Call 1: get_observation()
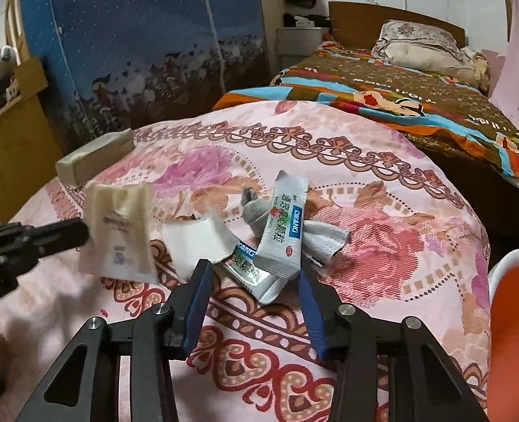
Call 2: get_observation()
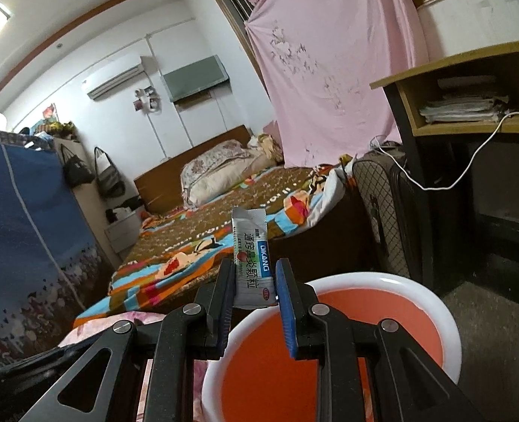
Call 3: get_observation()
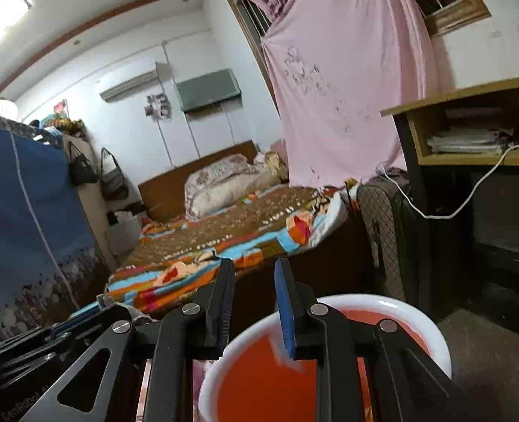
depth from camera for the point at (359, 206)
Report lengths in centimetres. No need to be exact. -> 74
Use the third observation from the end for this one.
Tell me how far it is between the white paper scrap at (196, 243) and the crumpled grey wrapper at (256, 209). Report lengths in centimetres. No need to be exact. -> 4
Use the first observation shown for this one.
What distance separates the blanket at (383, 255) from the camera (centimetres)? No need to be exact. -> 12
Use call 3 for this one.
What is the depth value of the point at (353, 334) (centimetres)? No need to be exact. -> 7
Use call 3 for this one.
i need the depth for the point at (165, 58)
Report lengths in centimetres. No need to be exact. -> 225
